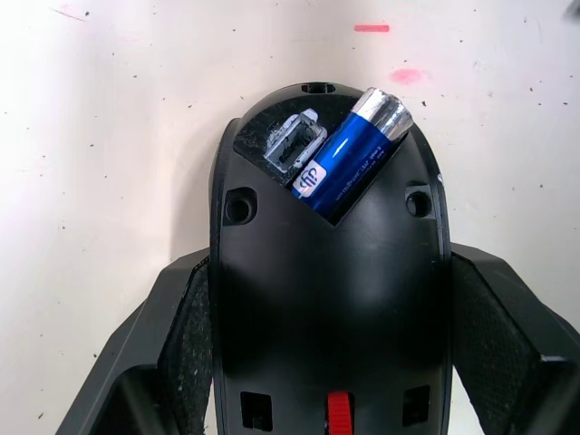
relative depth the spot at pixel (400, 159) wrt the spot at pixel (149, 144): -0.022 meters
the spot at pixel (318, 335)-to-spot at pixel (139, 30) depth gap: 0.032 meters
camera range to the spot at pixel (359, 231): 0.084 meters
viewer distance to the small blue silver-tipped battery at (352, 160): 0.081 meters
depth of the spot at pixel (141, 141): 0.107 meters
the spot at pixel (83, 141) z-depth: 0.107 meters
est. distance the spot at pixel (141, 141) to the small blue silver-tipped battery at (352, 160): 0.065 meters
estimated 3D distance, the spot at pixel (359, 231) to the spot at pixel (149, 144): 0.068 meters
